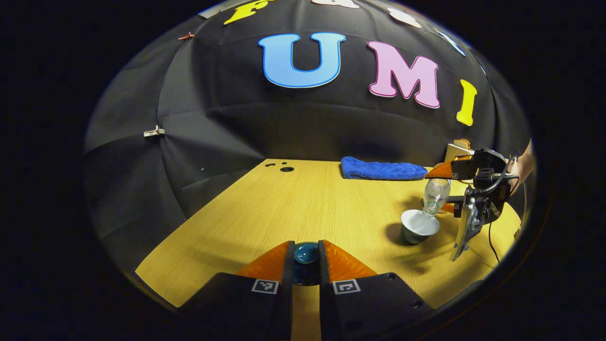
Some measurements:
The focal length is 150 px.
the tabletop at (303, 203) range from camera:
14.4 in
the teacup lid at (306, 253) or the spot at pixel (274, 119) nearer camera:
the teacup lid at (306, 253)
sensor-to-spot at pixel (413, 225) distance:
8.7 in
